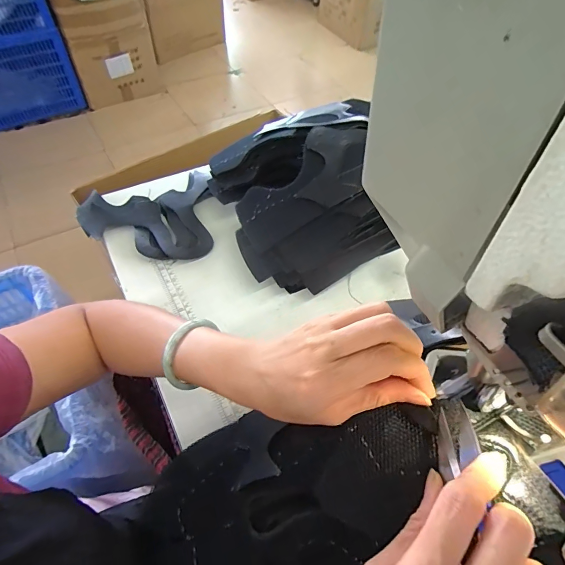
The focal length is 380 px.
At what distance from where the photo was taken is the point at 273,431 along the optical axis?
374 mm

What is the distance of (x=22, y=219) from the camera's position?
1792mm

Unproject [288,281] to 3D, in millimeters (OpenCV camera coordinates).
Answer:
(7, -1, 487)

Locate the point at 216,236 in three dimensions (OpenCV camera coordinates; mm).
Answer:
(-104, -73, 593)

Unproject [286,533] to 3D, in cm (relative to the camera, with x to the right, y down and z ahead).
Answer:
(0.3, 21.6, 32.5)

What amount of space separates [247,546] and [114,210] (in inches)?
19.09

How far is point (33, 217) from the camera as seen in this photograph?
178.7 cm

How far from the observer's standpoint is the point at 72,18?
6.658 ft

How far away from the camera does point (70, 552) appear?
9.34 inches

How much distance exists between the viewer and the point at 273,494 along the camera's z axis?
344 mm

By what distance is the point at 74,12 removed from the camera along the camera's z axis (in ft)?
6.670

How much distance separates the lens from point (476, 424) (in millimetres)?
214

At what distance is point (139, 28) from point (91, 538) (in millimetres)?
2790

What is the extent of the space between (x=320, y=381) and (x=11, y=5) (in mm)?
2529

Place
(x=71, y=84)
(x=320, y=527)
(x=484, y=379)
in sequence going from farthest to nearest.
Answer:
(x=71, y=84) → (x=320, y=527) → (x=484, y=379)

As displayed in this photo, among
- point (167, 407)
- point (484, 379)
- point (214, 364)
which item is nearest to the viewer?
point (484, 379)

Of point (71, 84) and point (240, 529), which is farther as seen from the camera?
point (71, 84)

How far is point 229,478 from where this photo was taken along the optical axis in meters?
0.353

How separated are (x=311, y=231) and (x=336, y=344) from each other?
0.283 m

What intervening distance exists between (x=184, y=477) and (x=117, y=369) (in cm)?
12.0

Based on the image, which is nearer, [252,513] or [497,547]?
[497,547]

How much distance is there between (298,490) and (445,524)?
0.221 meters

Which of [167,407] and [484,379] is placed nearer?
[484,379]
